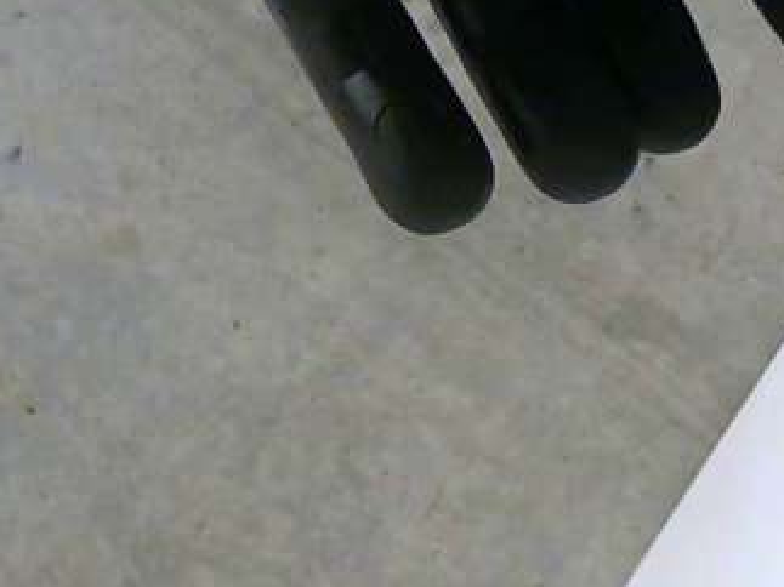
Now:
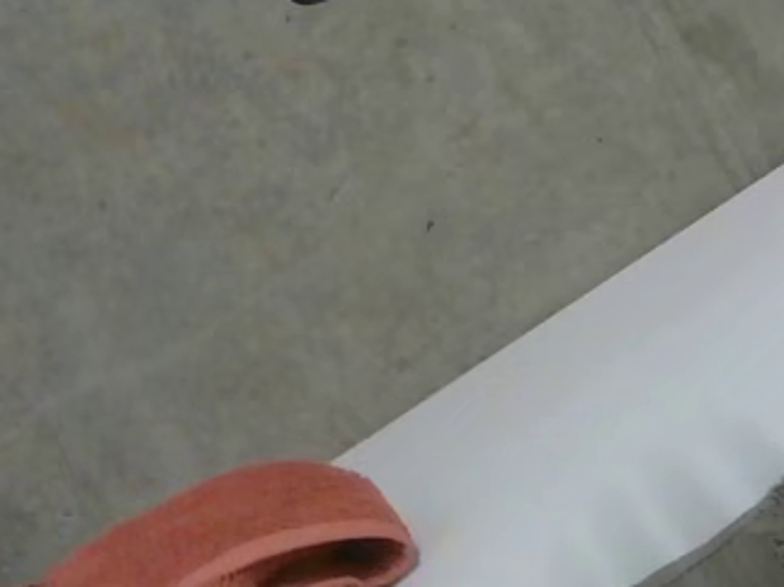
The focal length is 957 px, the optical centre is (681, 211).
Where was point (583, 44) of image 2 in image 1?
[516, 377]
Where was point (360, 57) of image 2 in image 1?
[309, 479]
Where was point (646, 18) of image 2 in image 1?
[565, 327]
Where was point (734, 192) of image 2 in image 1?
[707, 452]
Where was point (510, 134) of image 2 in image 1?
[478, 490]
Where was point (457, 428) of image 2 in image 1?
out of view
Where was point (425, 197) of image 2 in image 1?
out of view
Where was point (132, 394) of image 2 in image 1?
out of view
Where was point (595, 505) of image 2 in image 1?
out of view
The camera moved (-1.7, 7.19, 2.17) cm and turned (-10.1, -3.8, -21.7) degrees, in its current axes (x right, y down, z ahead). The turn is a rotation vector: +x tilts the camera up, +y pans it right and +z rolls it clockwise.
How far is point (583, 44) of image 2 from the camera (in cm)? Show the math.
In image 1: (516, 377)
Lens distortion: small
Without the rotation = (516, 377) rotated by (10.1, 3.8, 21.7) degrees = (563, 150)
Parallax in y = 150 - 44 = 106 px
Pixels from centre = 150 - 211 = -61 px
Depth = (focal length * move down - pixels from centre * move ahead) / parallax = (957 * 7.19 - (-61) * 2.17) / 106 = (6880.83 - (-132.37)) / 106 = 7013.2 / 106 = 66.2 cm
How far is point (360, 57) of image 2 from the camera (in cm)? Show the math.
In image 1: (309, 479)
Lens distortion: small
Without the rotation = (309, 479) rotated by (10.1, 3.8, 21.7) degrees = (348, 167)
Parallax in y = 167 - 57 = 110 px
Pixels from centre = 167 - 211 = -44 px
Depth = (focal length * move down - pixels from centre * move ahead) / parallax = (957 * 7.19 - (-44) * 2.17) / 110 = (6880.83 - (-95.48)) / 110 = 6976.31 / 110 = 63.4 cm
